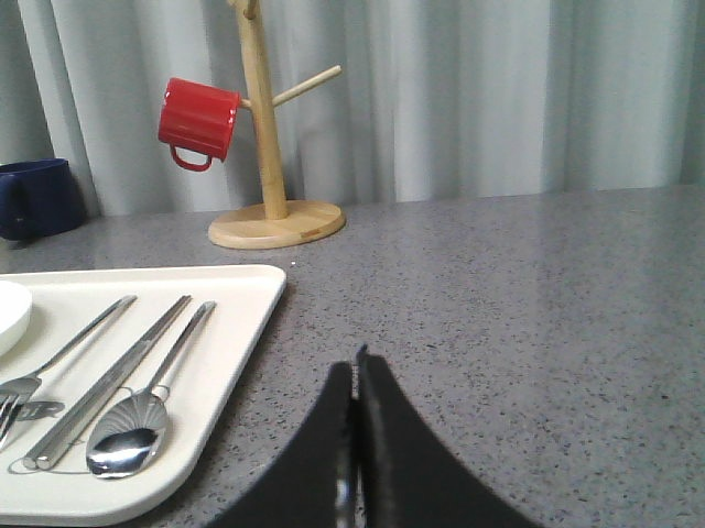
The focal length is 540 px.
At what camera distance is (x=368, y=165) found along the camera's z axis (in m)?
0.673

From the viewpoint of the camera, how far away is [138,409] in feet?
0.924

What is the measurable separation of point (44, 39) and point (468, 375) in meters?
0.634

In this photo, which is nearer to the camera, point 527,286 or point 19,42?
point 527,286

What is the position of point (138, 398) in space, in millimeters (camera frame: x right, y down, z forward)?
(-111, 78, 289)

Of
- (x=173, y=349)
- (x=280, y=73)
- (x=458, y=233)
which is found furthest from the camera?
(x=280, y=73)

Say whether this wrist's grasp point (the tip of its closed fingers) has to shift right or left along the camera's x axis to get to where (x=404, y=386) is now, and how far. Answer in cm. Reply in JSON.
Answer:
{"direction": "right", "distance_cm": 2.8}

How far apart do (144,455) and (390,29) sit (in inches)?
20.01

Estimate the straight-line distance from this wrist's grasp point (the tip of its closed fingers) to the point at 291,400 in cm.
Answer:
19.3

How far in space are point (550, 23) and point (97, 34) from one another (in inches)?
20.17

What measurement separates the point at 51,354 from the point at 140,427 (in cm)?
13.6

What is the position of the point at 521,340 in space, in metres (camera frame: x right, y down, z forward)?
(0.108, 0.056, 0.340)

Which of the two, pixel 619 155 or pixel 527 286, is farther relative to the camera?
pixel 619 155

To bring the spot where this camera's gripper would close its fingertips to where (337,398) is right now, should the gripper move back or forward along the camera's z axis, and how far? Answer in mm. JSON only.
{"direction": "back", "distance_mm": 22}

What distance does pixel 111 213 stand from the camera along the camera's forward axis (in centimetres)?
71.4

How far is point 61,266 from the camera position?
21.04 inches

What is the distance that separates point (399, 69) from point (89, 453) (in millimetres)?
500

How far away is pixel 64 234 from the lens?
2.107ft

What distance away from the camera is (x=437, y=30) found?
0.600 metres

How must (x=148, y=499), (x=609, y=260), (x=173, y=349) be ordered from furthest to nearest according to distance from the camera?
1. (x=609, y=260)
2. (x=173, y=349)
3. (x=148, y=499)

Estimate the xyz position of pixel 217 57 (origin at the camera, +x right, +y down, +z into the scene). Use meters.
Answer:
(-0.152, -0.224, 0.631)

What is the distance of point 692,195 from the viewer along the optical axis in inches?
23.69

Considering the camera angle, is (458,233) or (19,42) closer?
(458,233)

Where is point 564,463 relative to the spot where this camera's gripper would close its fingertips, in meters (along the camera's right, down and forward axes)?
(0.091, 0.061, 0.123)

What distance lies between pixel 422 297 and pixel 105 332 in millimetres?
232

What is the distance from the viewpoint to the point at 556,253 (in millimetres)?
471

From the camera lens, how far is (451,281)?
433 millimetres
